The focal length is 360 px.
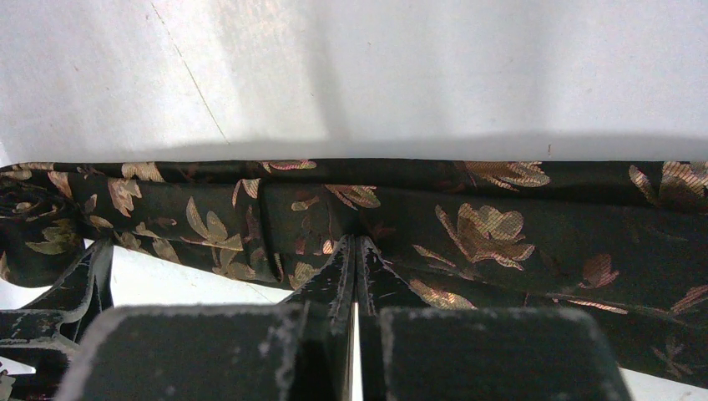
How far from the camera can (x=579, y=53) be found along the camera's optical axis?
0.10 metres

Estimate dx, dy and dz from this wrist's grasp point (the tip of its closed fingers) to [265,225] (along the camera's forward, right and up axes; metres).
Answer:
(0.004, -0.038, 0.007)

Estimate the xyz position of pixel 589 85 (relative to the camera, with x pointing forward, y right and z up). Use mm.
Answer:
(102, 67, 33)

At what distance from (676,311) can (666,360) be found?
0.073 ft

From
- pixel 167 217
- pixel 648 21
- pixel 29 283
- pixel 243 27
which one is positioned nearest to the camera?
pixel 648 21

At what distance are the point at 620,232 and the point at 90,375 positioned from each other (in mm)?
119

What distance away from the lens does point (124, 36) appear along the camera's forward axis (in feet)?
0.51

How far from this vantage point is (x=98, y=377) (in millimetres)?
31

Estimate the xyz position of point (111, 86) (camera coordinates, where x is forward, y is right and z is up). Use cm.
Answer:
(17.2, -11.9, 5.6)

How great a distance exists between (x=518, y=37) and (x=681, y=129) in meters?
0.05

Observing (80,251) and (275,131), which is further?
(80,251)

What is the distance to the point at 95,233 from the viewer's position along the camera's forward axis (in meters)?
0.21

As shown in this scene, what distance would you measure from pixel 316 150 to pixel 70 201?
0.16 meters

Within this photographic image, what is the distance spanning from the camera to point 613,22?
3.72 inches

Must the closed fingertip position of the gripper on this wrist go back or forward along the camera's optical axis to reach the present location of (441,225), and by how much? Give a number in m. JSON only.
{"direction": "back", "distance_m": 0.028}

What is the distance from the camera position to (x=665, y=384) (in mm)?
129

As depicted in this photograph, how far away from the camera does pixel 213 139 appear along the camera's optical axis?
162 mm

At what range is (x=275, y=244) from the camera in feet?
0.51

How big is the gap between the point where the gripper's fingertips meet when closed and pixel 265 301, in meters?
0.08

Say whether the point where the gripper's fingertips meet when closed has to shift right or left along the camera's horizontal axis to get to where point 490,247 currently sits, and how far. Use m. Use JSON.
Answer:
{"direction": "right", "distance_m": 0.044}

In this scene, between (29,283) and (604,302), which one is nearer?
(604,302)

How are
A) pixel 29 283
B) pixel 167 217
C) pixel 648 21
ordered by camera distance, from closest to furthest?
pixel 648 21 < pixel 167 217 < pixel 29 283

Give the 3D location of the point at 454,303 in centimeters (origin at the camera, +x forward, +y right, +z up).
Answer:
(13.8, 3.7, -3.9)

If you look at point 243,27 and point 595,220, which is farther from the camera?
point 243,27

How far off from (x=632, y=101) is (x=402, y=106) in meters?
0.07

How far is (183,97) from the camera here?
0.16 meters

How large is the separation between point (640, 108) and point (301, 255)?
12.7cm
